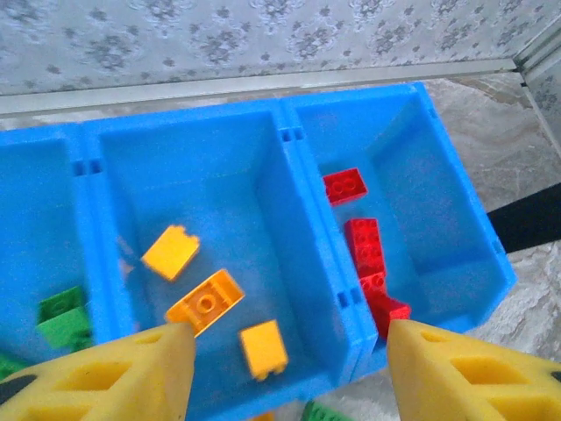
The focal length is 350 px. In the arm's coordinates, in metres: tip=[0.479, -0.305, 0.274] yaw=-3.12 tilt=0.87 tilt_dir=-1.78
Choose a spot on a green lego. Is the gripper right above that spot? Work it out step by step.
Green lego: at (63, 316)
Where the gripper would land: (220, 348)
Gap right in the image ≈ -0.127 m
Gap up in the image ≈ 0.023 m
Image right, in the arm's axes = (cos(yaw), sin(yaw)) = (cos(-3.12), sin(-3.12)) = (-1.000, -0.022)
Image up, in the arm's axes = (-sin(yaw), cos(yaw)) = (0.022, -1.000)
Move = gap right × image right + gap up × image up = -0.127 × (-1.000, -0.022) + 0.023 × (0.022, -1.000) = (0.128, -0.020) m
Goal = tip + move = (0.479, -0.305) + (0.128, -0.020) = (0.607, -0.325) m
Distance to move = √(0.128² + (-0.020)²) = 0.130 m
Lined up (within 0.02 m)? 0.130 ≥ 0.02, so no
